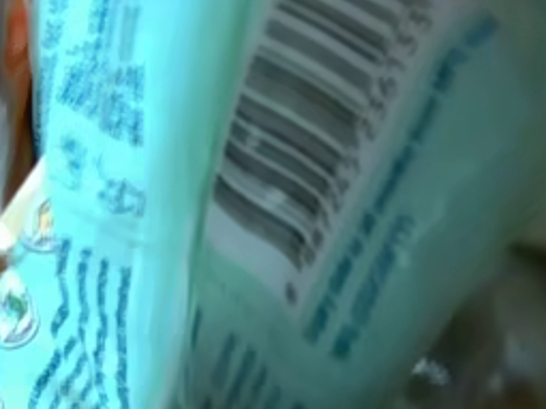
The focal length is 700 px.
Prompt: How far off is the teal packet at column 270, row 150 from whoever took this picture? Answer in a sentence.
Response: The range from the camera to the teal packet at column 270, row 150 is 7.2 cm.

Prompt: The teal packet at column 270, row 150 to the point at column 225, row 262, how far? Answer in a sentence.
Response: The point at column 225, row 262 lies at a distance from the teal packet at column 270, row 150 of about 1.3 cm.

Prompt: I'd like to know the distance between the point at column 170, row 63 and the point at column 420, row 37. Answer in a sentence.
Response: The estimated distance from the point at column 420, row 37 to the point at column 170, row 63 is 2.6 cm.

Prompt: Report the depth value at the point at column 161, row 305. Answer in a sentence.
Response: The camera depth at the point at column 161, row 305 is 8.2 cm.

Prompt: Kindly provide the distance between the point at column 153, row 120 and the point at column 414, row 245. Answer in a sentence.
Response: The point at column 153, row 120 and the point at column 414, row 245 sit about 3.1 cm from each other.

